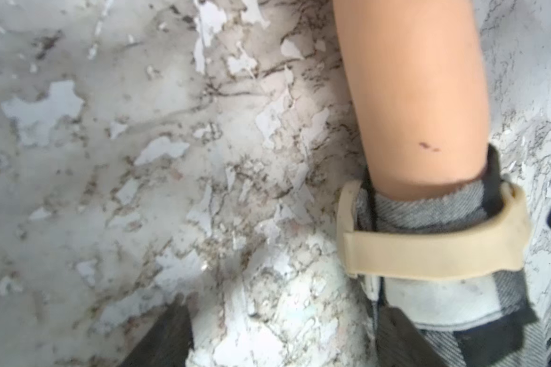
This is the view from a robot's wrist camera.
- The distance from the gripper fingertips to the beige strap is what?
(A) 6 cm
(B) 11 cm
- (A)
- In 3D, how far are the fingertips from the plaid sleeve?
(A) 6 cm
(B) 1 cm
(C) 3 cm
- (A)
